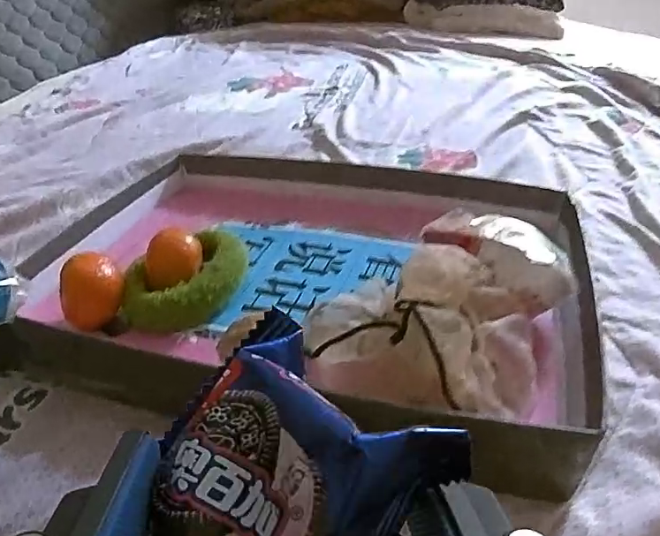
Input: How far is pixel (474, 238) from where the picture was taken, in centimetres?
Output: Estimated at 25.2 centimetres.
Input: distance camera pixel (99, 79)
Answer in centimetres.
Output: Maybe 77.4 centimetres.
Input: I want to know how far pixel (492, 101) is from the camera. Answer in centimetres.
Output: The depth is 60.6 centimetres.
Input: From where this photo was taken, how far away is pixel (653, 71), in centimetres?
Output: I'd estimate 81.8 centimetres.
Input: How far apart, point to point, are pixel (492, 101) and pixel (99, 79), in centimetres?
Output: Roughly 59.0 centimetres in a straight line.
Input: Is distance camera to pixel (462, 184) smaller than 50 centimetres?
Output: Yes
